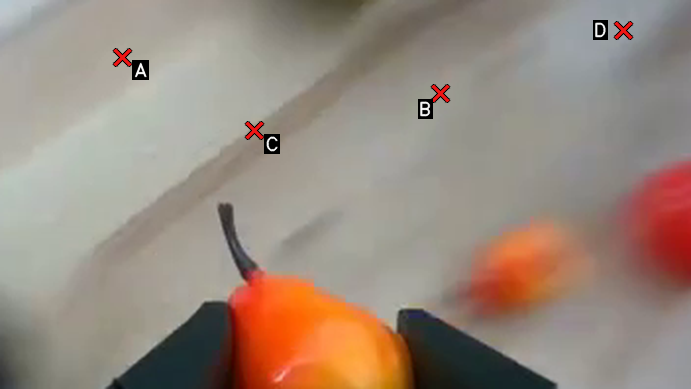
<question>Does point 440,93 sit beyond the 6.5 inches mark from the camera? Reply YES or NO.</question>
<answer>YES</answer>
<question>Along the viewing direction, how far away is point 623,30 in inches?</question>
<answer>13.9 inches</answer>
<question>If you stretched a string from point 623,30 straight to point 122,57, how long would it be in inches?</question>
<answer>10.0 inches</answer>
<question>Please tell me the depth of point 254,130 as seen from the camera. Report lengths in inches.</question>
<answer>10.1 inches</answer>
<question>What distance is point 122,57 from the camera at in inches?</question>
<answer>9.8 inches</answer>
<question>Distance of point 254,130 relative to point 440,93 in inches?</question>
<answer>3.5 inches</answer>
